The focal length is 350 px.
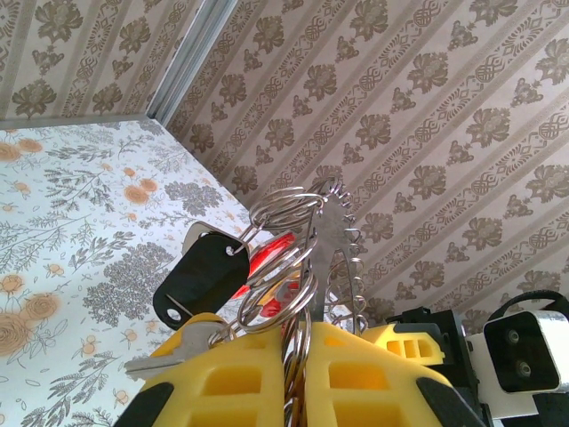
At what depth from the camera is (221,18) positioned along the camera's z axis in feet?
2.29

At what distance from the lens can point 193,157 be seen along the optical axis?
0.83m

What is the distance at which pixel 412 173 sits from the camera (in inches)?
26.11

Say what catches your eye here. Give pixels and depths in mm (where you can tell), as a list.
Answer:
- plate (325, 253): 105 mm
- black tag (200, 277)

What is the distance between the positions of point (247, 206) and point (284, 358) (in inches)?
29.33

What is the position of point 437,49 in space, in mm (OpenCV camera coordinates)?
(258, -282, 589)

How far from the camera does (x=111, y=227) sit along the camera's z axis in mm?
496

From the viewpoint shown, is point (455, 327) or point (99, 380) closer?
point (455, 327)

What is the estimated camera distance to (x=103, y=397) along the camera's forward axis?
0.34 metres

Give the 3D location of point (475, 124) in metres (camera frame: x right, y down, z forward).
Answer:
(0.329, -0.156, 0.602)

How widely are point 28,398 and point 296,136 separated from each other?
58.5 cm

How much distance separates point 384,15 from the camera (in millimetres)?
603

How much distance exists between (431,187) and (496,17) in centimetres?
29.2

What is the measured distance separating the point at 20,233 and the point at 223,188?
15.64 inches

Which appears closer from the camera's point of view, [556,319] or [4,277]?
[556,319]

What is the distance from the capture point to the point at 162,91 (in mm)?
773

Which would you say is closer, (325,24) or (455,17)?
(455,17)

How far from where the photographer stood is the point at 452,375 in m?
0.23
